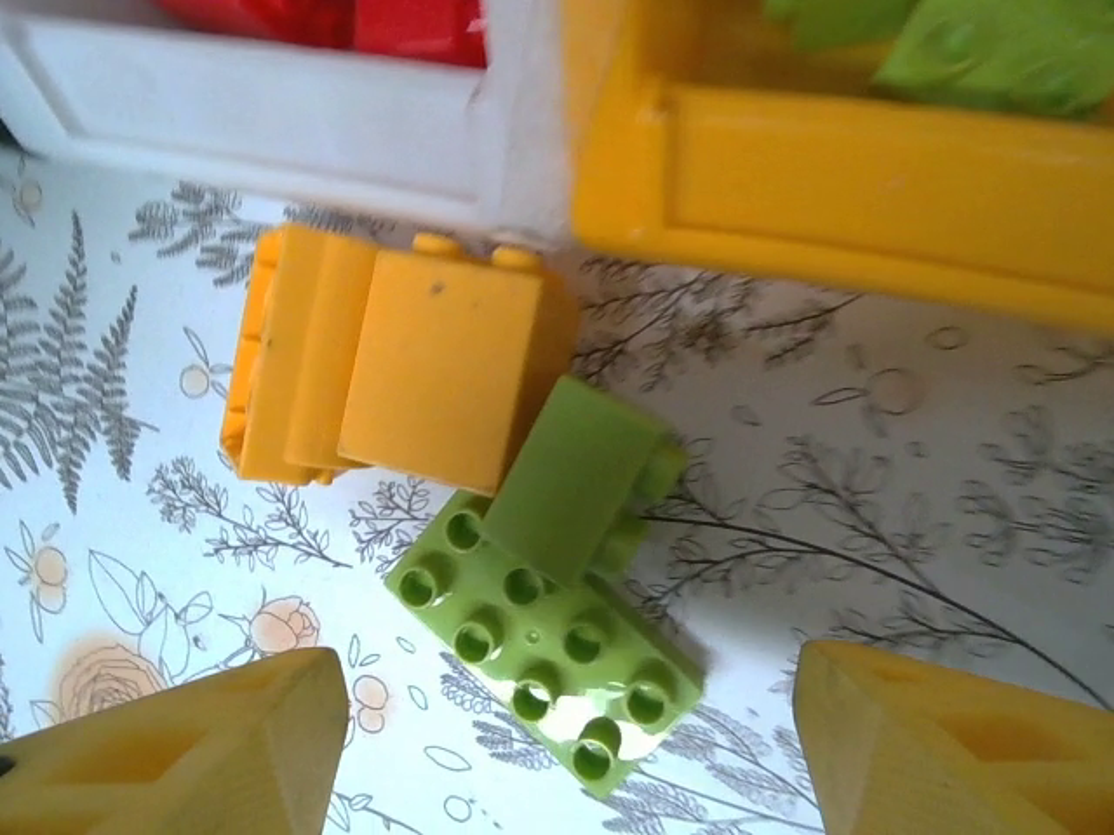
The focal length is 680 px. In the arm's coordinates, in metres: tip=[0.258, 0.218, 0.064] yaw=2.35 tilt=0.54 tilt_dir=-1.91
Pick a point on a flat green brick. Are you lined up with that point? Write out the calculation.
Flat green brick: pixel (540, 627)
Spot straight below the gripper: (621, 608)
Gap right in the picture ≈ -0.016 m
Gap up in the picture ≈ -0.004 m
Picture right, in the arm's axes = (cos(yaw), sin(yaw)) = (cos(2.35), sin(2.35)) = (-0.703, 0.711)
Picture up, in the arm's axes = (-sin(yaw), cos(yaw)) = (-0.711, -0.703)
Move = gap right · picture right + gap up · picture up = -0.016 · (-0.703, 0.711) + (-0.004) · (-0.711, -0.703) = (0.014, -0.009) m
Target = tip + move = (0.258, 0.218) + (0.014, -0.009) = (0.272, 0.209) m
Length of the move = √(0.014² + (-0.009)²) = 0.017 m
Lined up (within 0.02 m)? 0.017 < 0.02, so yes
